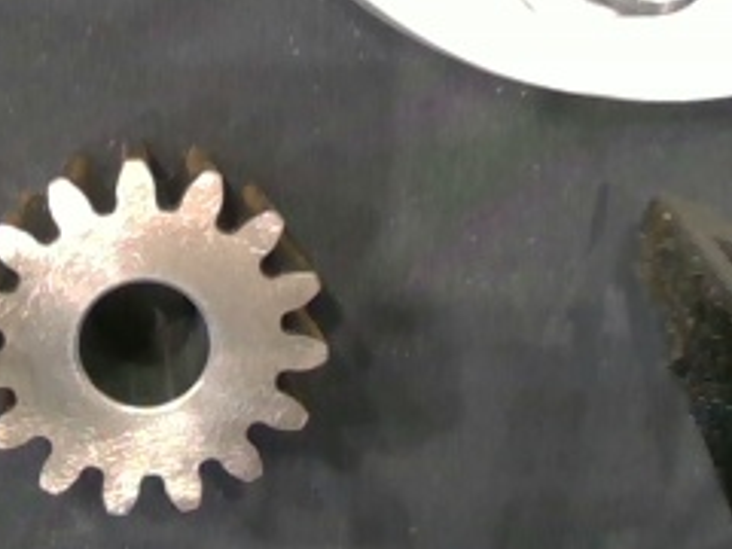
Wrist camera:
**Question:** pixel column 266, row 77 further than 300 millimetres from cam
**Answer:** no

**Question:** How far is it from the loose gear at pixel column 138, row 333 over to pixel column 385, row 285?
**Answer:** 35 millimetres

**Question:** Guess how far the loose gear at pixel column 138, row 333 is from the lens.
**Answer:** 132 millimetres

